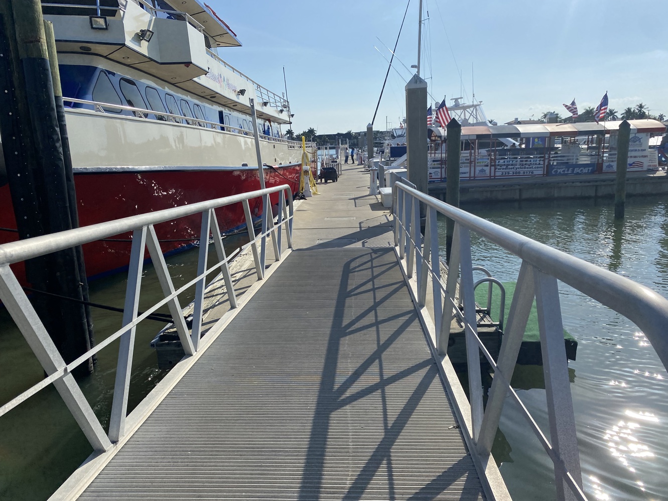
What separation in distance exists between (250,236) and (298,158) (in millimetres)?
17012

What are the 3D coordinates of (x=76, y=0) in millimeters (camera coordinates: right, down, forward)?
(-5514, -5358, 9219)

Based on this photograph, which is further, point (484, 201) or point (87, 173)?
point (484, 201)

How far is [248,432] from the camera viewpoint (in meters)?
2.45

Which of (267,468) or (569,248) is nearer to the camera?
(267,468)

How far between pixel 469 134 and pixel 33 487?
23729 mm

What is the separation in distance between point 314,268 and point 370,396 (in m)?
3.50

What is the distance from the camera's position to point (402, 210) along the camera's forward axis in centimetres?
631

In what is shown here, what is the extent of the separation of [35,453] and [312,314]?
2.72 m

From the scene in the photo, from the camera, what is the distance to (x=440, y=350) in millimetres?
3184

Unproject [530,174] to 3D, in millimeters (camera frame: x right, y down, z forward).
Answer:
(10948, -4231, 23953)

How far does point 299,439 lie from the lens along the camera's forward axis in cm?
236

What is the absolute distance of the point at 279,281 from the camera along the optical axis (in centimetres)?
554

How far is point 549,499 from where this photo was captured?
3.47 metres

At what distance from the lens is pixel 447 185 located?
10477mm

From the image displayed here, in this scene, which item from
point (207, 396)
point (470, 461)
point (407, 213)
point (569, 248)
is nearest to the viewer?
point (470, 461)

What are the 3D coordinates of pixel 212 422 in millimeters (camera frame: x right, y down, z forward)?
(-723, 1019, 2553)

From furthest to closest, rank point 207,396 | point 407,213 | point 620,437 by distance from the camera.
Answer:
point 407,213 > point 620,437 > point 207,396

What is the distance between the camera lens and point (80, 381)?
476cm

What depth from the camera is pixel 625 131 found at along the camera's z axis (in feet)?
58.3

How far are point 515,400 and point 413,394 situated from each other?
1.02m

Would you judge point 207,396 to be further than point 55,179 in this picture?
No

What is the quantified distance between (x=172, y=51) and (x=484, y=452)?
10896 millimetres
